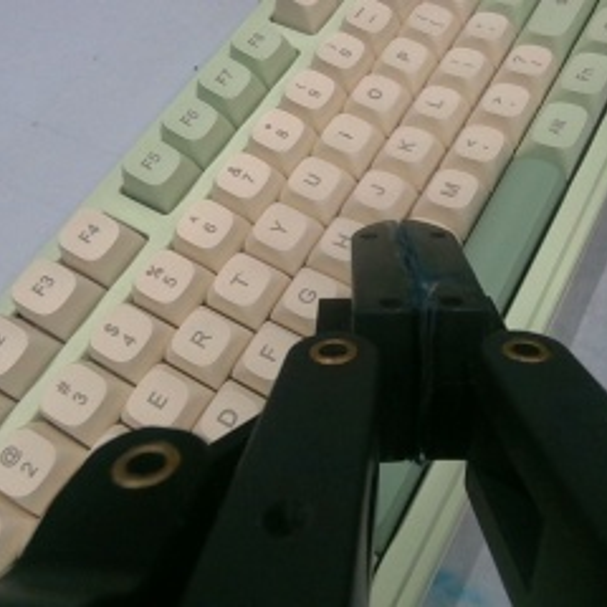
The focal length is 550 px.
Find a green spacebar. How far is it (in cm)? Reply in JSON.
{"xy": [519, 208], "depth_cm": 15.5}
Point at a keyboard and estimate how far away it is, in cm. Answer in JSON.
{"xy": [448, 112], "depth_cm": 17.0}
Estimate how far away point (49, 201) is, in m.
0.214
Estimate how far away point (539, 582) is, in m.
0.064
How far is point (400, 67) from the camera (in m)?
0.180
